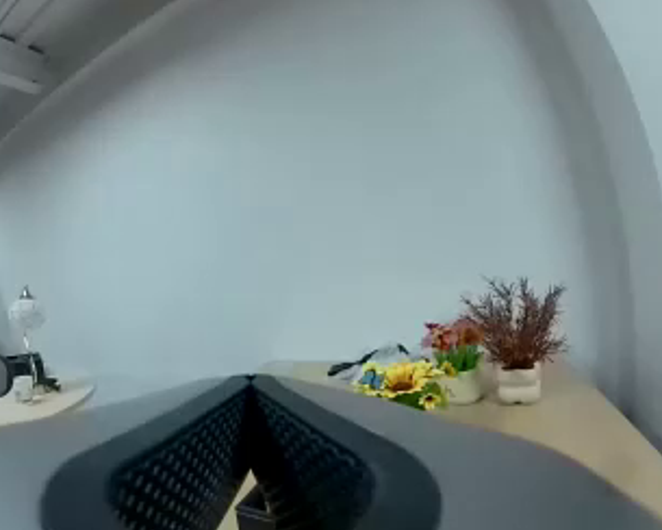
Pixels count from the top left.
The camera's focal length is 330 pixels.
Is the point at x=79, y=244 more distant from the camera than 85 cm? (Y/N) Y
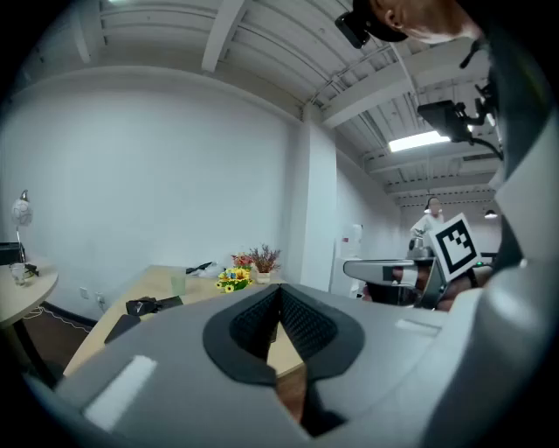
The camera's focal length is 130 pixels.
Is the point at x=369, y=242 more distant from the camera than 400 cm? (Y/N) N
